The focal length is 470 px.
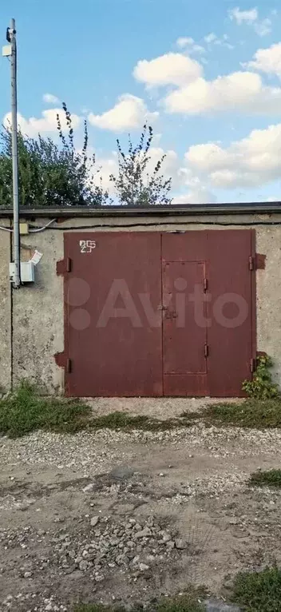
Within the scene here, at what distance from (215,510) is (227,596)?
0.87 m

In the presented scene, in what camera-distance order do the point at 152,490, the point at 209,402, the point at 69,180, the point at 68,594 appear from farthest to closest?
the point at 69,180 → the point at 209,402 → the point at 152,490 → the point at 68,594

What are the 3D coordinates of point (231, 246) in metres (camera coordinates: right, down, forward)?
(1.18, -0.77, 6.07)

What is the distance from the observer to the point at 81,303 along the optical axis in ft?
20.2

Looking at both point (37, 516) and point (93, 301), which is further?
point (93, 301)

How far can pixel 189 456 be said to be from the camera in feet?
13.9

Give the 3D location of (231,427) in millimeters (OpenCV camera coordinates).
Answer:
(980, 1308, 5043)

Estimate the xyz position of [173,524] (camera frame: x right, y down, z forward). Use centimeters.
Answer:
(21, 141, 301)

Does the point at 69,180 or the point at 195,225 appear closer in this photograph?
the point at 195,225

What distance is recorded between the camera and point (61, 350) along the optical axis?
20.2 feet

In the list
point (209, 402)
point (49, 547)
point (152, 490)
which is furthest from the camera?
point (209, 402)

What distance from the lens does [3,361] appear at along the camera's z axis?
20.3ft

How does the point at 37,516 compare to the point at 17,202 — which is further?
the point at 17,202

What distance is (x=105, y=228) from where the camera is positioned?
618cm

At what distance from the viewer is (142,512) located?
10.4 feet

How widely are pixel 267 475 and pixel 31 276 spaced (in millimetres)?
3761

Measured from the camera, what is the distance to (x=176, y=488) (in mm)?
3580

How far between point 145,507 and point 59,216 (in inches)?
159

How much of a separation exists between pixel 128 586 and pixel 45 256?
177 inches

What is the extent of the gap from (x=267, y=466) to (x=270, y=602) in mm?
1838

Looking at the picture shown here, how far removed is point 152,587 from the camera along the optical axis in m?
2.41

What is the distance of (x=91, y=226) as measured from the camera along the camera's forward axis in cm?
618

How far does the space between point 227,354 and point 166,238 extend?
5.60 feet
